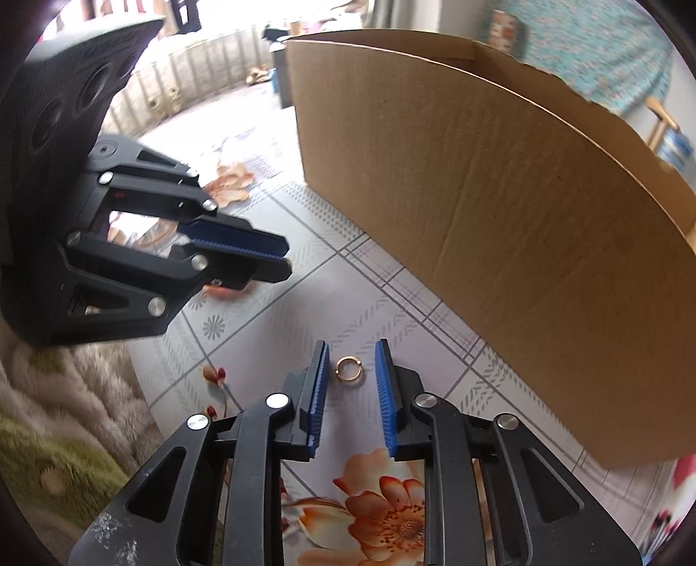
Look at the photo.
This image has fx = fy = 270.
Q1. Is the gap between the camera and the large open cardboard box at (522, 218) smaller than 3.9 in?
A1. Yes

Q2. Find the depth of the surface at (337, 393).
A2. 5.0 in

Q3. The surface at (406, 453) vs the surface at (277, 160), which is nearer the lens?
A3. The surface at (406, 453)

